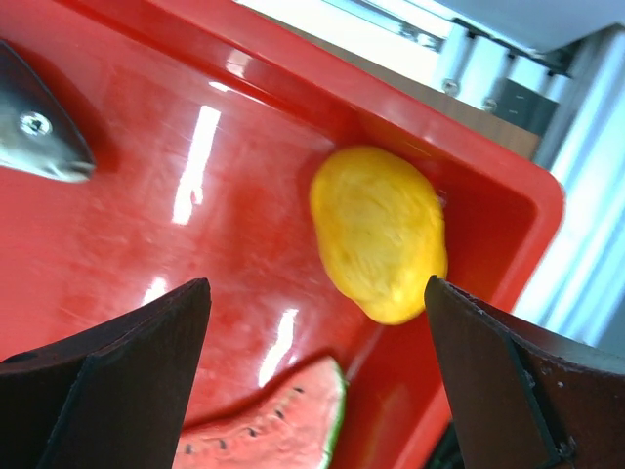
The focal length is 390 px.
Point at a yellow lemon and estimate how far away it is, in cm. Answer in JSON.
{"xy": [376, 210], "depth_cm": 17.3}
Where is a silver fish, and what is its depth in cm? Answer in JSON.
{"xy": [42, 144], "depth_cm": 16.9}
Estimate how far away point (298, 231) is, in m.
0.23
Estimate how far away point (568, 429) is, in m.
0.07
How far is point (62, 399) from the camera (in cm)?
6.5
